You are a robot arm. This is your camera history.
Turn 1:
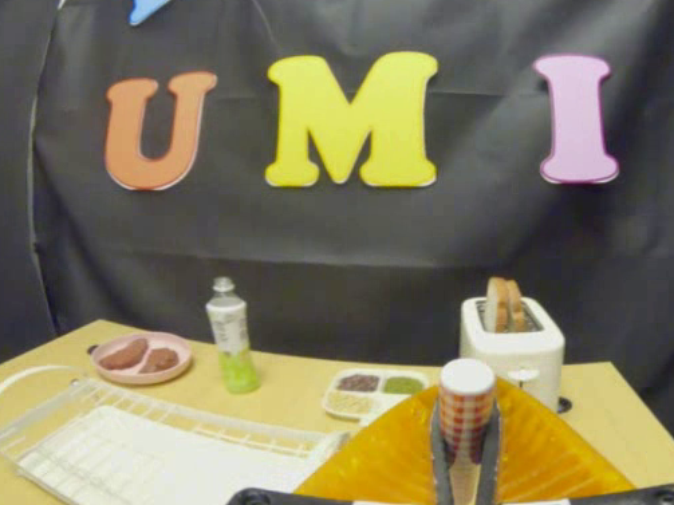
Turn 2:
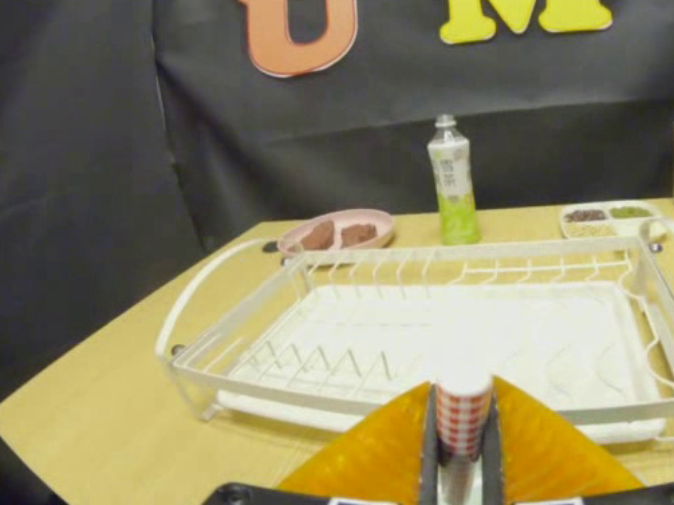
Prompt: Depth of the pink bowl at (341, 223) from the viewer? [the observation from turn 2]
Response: 84 cm

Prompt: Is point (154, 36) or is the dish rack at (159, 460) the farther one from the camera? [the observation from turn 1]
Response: point (154, 36)

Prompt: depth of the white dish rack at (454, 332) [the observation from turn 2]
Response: 41 cm

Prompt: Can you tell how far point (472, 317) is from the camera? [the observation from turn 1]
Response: 58 cm

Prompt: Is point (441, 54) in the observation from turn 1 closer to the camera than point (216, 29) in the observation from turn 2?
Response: yep

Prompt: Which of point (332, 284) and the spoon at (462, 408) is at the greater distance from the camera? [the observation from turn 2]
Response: point (332, 284)

